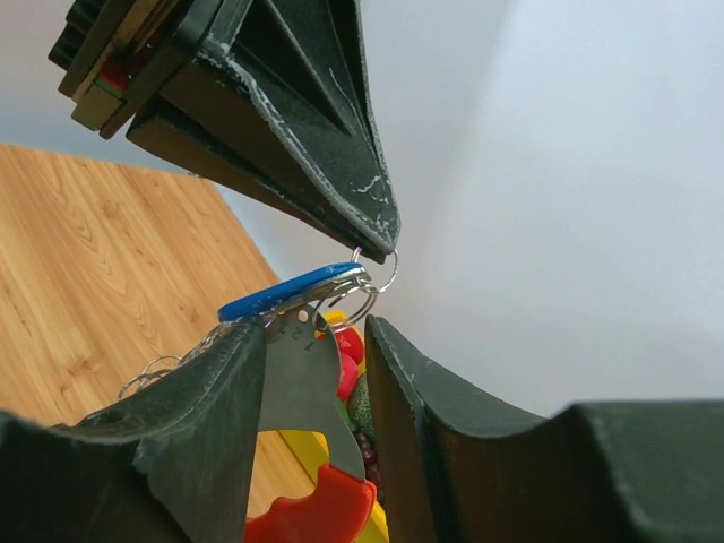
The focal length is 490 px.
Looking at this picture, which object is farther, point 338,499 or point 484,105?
point 484,105

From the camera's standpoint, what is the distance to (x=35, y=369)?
408mm

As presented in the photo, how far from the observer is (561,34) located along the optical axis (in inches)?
27.19

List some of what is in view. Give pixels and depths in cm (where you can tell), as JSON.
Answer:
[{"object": "red key", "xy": [298, 386], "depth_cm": 15.4}, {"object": "thin silver keyring", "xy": [356, 304]}, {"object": "blue key", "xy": [292, 298], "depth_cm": 14.4}]

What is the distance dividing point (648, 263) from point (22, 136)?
2.761 feet

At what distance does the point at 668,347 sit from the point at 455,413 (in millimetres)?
693

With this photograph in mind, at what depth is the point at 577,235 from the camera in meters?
0.690

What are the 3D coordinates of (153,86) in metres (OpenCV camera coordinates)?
(-0.045, -0.039, 0.099)

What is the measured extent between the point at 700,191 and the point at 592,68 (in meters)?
0.211

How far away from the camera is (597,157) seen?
2.224ft

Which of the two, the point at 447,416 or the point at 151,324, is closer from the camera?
the point at 447,416

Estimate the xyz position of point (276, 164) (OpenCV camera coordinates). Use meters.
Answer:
(-0.021, -0.026, 0.117)

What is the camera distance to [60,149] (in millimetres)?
662

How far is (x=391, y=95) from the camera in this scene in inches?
30.92

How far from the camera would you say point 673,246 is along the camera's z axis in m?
0.648

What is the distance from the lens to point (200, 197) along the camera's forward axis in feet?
2.726

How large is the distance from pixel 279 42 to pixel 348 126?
31mm

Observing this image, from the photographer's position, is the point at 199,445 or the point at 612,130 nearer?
the point at 199,445
